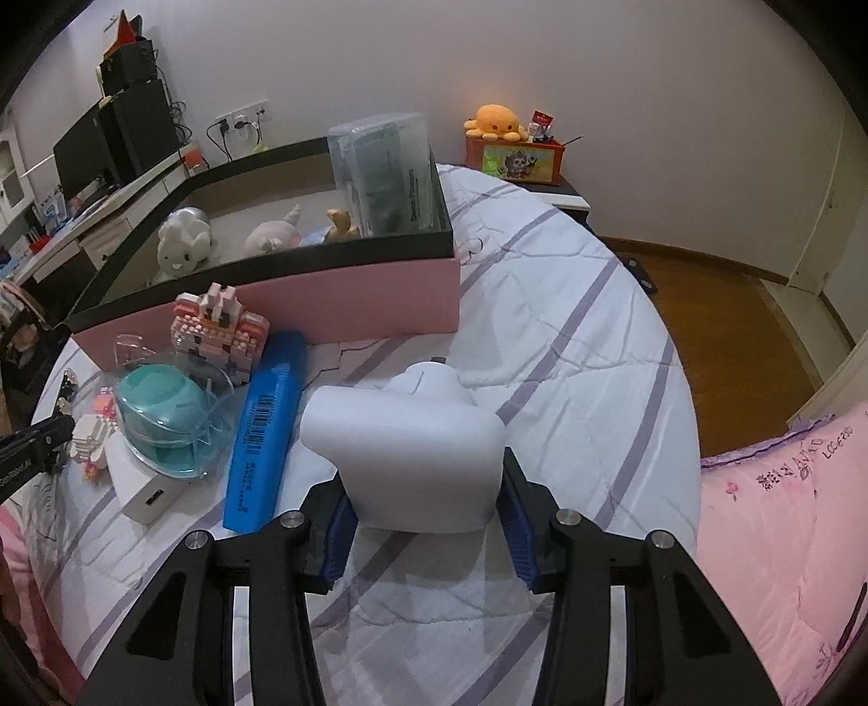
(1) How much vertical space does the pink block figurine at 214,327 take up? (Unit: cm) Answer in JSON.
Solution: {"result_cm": 4.8}
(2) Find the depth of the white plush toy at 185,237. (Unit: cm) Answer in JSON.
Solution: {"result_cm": 19.9}
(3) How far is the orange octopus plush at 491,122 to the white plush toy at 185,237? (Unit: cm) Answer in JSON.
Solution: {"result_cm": 101.0}
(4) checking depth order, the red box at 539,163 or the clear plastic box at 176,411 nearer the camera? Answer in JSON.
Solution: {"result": "clear plastic box"}
